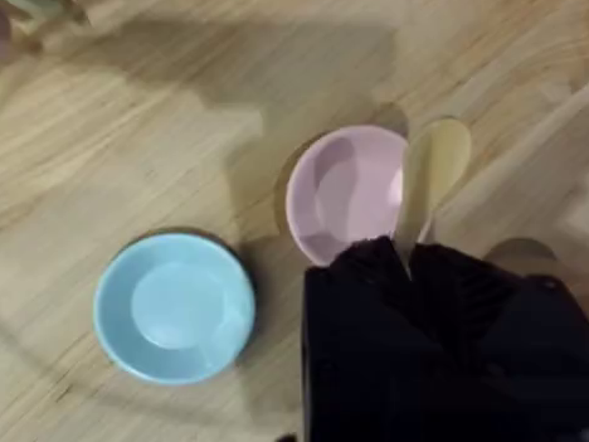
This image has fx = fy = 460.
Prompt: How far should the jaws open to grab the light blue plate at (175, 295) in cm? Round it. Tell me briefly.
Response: roughly 8 cm

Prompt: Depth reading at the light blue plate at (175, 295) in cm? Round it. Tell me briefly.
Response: Approximately 24 cm.

